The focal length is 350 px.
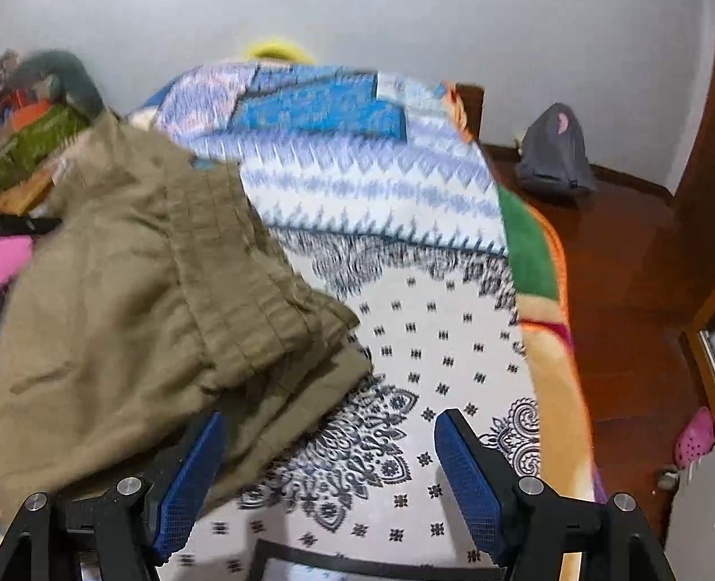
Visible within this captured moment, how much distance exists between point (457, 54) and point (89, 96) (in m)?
1.648

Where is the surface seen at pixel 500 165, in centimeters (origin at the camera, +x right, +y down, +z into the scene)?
(64.2, -56.8, 140.8)

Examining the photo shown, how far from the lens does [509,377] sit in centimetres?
18.2

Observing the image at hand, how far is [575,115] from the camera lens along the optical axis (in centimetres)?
125.6

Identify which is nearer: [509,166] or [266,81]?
[266,81]

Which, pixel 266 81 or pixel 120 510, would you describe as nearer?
pixel 120 510

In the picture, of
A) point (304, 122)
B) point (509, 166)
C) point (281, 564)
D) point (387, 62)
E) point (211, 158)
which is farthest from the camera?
point (509, 166)

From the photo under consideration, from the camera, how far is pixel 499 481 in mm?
72

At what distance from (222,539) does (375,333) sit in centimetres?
13.9

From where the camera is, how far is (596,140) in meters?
1.330

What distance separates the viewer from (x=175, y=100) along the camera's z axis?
52.3 centimetres

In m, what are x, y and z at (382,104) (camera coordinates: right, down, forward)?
(0.033, -0.220, 0.371)

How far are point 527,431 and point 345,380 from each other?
0.332 feet

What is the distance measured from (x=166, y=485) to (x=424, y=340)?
0.160 metres

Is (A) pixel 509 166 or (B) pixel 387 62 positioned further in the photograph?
(A) pixel 509 166

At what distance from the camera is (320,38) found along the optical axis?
113.3 cm

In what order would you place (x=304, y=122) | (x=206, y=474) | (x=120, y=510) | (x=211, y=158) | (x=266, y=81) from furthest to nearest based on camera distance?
(x=266, y=81)
(x=304, y=122)
(x=211, y=158)
(x=206, y=474)
(x=120, y=510)

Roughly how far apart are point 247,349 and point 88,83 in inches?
71.90

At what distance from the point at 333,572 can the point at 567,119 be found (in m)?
1.605

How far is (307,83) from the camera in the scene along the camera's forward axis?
50.0 cm

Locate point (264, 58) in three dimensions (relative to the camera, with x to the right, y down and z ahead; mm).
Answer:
(-357, -977, 1184)

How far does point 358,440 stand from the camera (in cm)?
16.1

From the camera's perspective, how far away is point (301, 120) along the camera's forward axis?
1.134 ft
